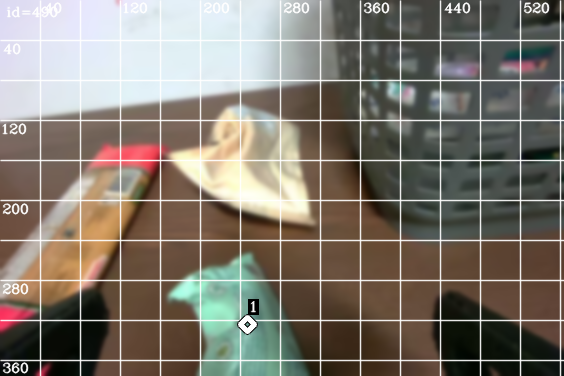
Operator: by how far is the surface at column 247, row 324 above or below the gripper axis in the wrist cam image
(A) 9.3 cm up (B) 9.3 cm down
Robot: B
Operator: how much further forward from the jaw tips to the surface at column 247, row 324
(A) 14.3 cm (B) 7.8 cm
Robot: B
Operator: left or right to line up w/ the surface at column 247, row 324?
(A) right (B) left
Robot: B
